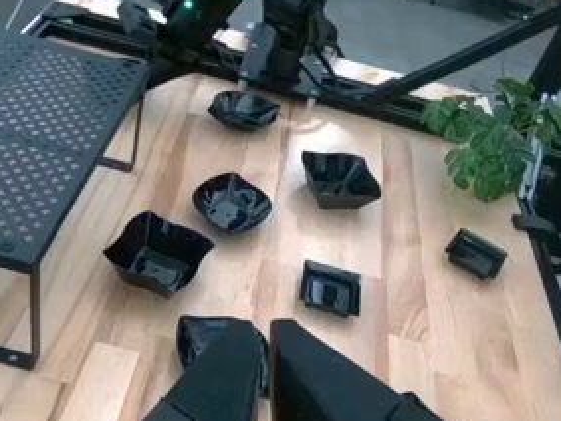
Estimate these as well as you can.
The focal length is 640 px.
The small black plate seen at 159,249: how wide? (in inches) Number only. 3
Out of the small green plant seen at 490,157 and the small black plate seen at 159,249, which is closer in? small black plate
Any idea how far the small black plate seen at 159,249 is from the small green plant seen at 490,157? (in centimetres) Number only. 45
